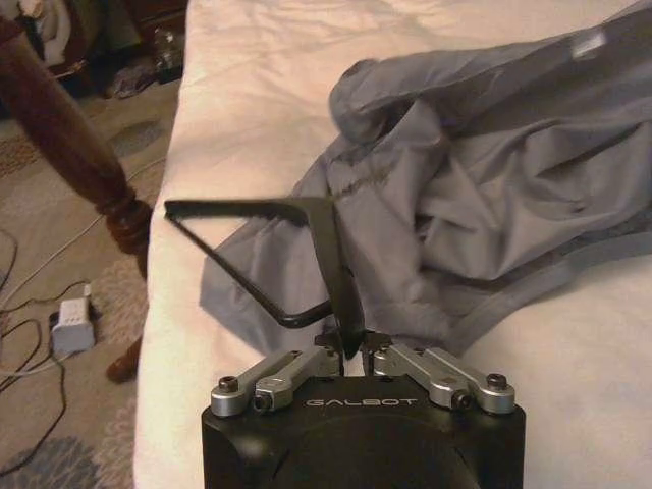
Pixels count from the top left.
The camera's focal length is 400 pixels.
- depth to the grey clothes at pixel x=489, y=195: 412 millimetres
- camera-to-pixel x=178, y=404 distance: 324 millimetres
- spatial distance pixel x=152, y=128 to the grey clothes at pixel x=489, y=195: 2258 millimetres
- distance from camera to pixel x=97, y=286: 1424 millimetres
- pixel x=405, y=291 to pixel x=178, y=404 dist: 204 millimetres
- spatial distance pixel x=291, y=175 to pixel x=97, y=286: 1211 millimetres
- distance pixel x=462, y=21 to pixel x=104, y=82: 2961 millimetres
- pixel x=462, y=21 depth from viewpoint: 762 millimetres
